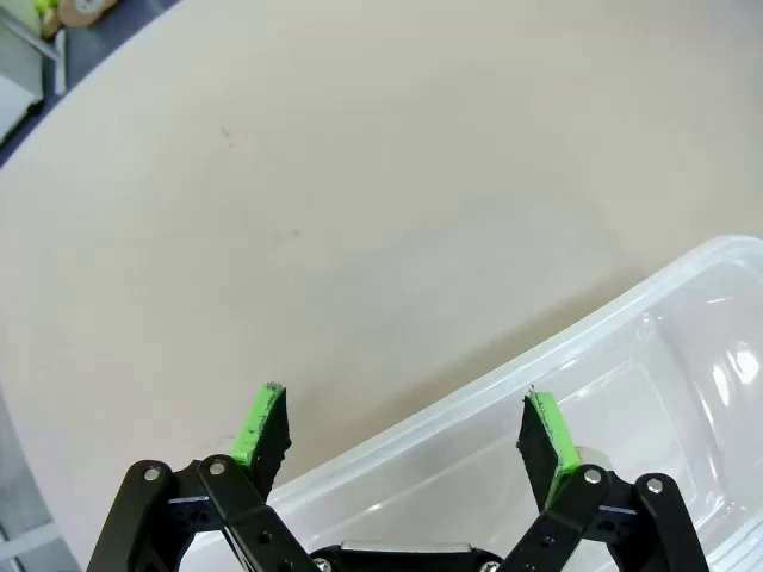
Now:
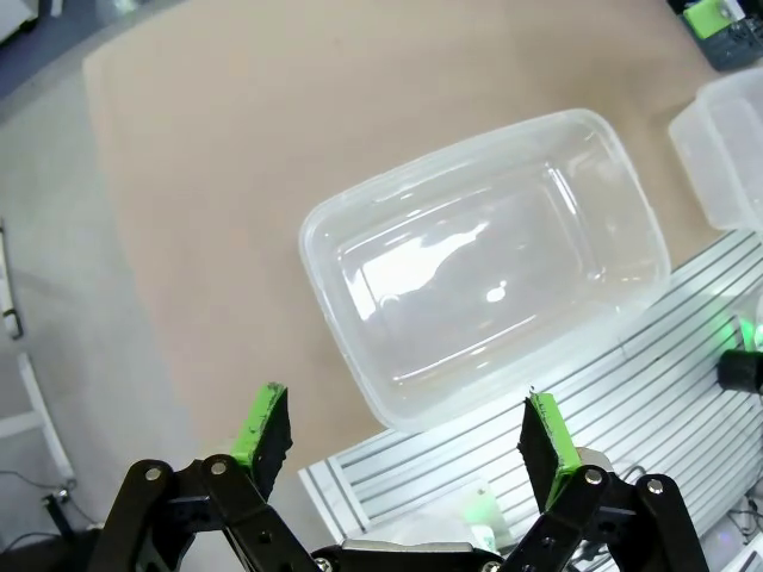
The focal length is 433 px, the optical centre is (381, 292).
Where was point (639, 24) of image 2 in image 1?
out of view
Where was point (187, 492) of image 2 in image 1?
on the gripper
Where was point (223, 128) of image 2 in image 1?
[89, 311]
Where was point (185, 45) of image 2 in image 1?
[49, 177]
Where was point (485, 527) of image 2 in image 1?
out of view
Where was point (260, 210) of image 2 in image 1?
[149, 447]
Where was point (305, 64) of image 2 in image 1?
[181, 182]
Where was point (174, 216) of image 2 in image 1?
[64, 441]
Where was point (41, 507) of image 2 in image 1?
out of view
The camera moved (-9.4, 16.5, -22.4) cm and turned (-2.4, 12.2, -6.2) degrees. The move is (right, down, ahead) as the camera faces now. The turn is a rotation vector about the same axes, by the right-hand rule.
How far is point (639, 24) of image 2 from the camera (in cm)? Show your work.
In image 1: out of view, so can't triangulate
Estimated depth ≈ 50.5 cm
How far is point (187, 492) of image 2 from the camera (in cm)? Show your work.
In image 1: it moves with the camera, so can't triangulate
Estimated depth ≈ 9.1 cm
